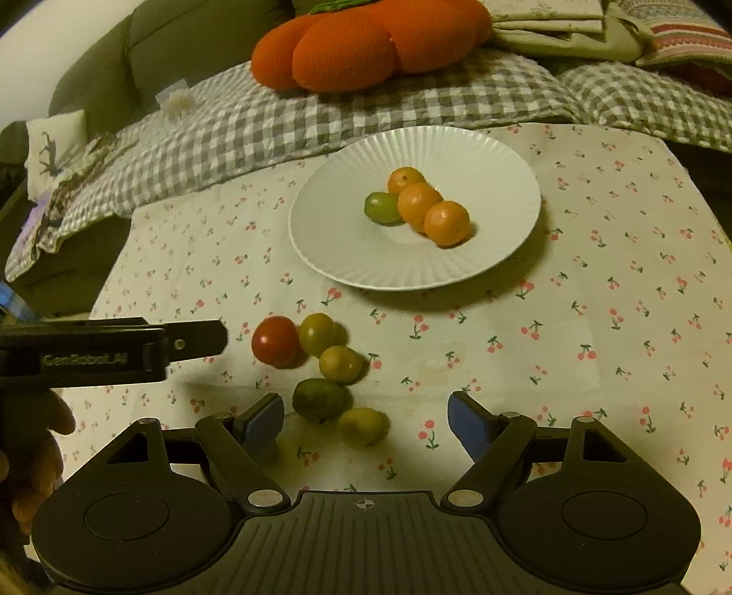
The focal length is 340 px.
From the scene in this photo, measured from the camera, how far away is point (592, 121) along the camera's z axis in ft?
1.023

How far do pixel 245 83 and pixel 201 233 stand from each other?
0.394 metres

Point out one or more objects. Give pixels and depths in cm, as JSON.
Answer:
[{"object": "red tomato", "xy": [276, 341], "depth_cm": 23.9}, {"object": "dark green fruit", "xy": [319, 399], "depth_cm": 21.6}, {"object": "white ribbed plate", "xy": [503, 174], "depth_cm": 26.4}]

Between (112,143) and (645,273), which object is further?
(112,143)

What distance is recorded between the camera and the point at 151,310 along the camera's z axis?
13.33 inches

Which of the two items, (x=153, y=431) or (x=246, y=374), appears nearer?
(x=153, y=431)

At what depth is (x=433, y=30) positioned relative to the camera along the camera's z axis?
0.287 metres

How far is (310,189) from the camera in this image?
1.000ft

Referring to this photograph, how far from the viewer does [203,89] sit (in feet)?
2.096

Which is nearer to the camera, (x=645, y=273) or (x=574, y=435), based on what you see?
(x=574, y=435)

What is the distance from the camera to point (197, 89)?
0.658 meters

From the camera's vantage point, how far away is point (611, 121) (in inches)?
11.21

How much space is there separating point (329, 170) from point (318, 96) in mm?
166

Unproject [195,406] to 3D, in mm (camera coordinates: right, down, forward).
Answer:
(-147, 77, 259)

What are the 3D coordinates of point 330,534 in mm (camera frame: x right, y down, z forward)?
(-6, 36, 48)

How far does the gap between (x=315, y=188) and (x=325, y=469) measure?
0.245m

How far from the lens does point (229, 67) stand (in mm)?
689

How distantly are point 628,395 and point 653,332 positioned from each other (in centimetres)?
5.7
